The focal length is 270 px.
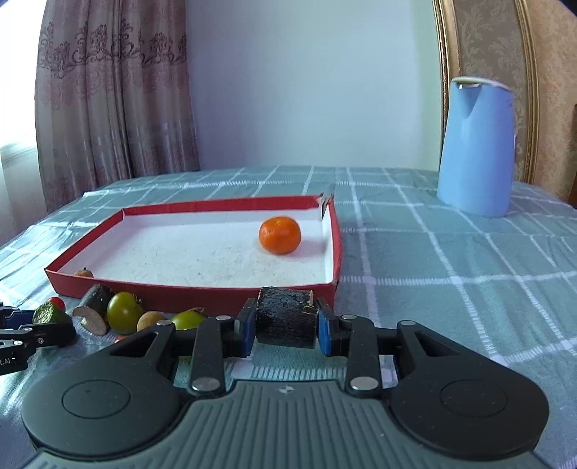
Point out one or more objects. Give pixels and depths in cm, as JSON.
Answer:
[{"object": "blue kettle", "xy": [476, 148], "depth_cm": 33.6}]

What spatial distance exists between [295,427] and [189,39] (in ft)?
5.35

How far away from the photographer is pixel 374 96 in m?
0.93

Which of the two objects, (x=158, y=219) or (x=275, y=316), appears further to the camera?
(x=158, y=219)

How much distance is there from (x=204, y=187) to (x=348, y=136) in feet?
2.42

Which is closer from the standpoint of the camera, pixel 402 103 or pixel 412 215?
pixel 412 215

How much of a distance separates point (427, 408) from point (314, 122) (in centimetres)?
118.4

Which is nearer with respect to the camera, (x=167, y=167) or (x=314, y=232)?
(x=314, y=232)

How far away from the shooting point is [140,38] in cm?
83.9

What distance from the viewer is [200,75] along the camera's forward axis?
118.2 cm

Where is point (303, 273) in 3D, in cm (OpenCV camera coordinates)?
(1.8, 3.1, 25.6)

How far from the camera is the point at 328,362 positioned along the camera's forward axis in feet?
0.53

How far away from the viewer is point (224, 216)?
0.37 metres

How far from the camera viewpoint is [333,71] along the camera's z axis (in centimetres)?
95.3

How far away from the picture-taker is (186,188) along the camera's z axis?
22.07 inches

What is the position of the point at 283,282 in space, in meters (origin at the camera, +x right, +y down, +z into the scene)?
(-0.002, 0.038, 0.246)

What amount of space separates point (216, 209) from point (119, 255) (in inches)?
5.92

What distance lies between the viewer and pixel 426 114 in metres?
0.87
